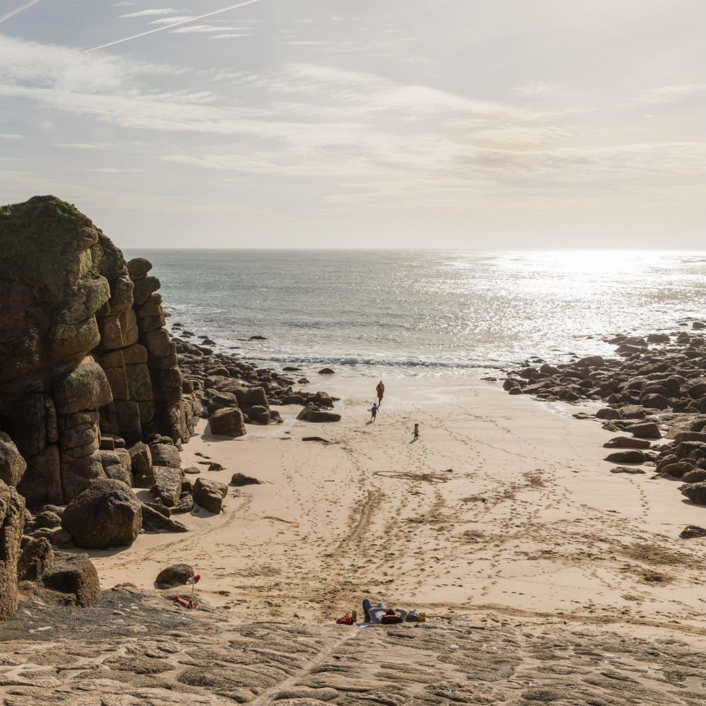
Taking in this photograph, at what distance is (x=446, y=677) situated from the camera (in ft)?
27.0

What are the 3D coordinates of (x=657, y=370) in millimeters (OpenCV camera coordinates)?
(21631, 1256, 47344)

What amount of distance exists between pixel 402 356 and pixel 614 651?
45.1 m

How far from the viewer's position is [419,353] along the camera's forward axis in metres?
56.9

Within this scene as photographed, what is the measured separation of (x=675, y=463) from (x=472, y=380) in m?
22.6

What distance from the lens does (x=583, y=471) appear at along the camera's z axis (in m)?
24.3

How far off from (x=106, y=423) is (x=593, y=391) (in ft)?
97.3

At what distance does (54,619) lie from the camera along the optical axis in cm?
980

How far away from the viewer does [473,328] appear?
249 feet

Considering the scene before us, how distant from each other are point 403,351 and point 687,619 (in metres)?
45.5

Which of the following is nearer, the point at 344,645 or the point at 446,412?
the point at 344,645

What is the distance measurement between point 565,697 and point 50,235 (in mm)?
17159

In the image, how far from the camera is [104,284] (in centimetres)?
2005

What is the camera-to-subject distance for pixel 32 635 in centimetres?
898

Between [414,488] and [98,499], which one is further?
[414,488]

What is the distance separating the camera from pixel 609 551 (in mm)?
16469

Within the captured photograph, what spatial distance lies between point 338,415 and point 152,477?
47.8 ft

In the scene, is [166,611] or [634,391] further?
[634,391]

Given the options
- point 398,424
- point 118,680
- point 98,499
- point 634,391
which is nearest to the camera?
point 118,680

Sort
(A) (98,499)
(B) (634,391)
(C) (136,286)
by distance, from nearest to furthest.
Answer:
(A) (98,499) → (C) (136,286) → (B) (634,391)

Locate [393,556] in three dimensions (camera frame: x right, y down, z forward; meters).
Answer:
(0.98, 4.93, 16.12)

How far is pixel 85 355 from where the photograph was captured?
19547 millimetres

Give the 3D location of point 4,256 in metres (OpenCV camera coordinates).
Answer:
(-9.54, -2.64, 18.23)
